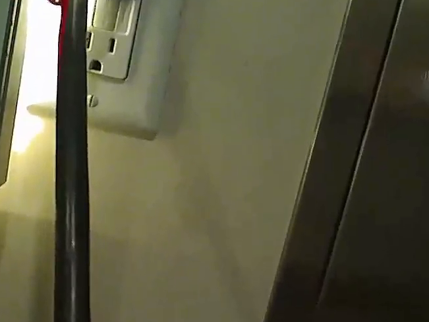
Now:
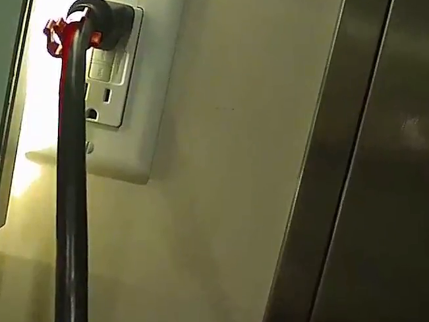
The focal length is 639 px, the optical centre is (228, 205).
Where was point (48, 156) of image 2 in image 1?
[49, 111]
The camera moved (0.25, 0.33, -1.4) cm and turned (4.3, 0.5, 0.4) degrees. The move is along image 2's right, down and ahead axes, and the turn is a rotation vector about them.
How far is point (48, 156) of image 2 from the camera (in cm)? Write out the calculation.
Match in image 1: (49, 111)
Lens distortion: small
With the camera's turn undone = (49, 111) rotated by (-4.3, -0.5, -0.4) degrees = (44, 161)
Parallax in y = 161 - 156 = 5 px, too small to triangulate
Depth ~ 36.6 cm
